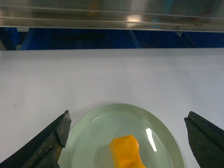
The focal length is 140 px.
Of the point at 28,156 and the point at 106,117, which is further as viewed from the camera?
the point at 106,117

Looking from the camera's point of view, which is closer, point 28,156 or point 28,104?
point 28,156

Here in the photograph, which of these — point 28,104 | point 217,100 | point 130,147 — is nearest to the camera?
point 130,147

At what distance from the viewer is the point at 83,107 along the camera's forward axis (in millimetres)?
258

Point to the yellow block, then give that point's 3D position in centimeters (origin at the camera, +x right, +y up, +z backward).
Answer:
[128,152], at (1.7, -8.1, -17.4)

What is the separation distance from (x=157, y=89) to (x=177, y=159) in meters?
0.14

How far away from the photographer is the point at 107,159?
8.29 inches

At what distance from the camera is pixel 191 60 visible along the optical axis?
391mm

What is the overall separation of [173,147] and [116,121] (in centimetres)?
10.1

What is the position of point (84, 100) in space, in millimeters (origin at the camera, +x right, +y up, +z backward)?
(-58, -26, -267)

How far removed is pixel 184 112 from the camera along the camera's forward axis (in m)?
0.29

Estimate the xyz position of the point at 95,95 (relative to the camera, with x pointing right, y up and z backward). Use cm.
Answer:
(-3.6, -1.8, -27.7)

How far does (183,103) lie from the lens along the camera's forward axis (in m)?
0.30

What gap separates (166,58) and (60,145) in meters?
0.36

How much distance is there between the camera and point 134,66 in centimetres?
34.1

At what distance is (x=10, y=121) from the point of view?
22.8 centimetres

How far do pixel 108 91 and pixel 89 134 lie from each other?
96 millimetres

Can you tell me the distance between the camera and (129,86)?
0.996ft
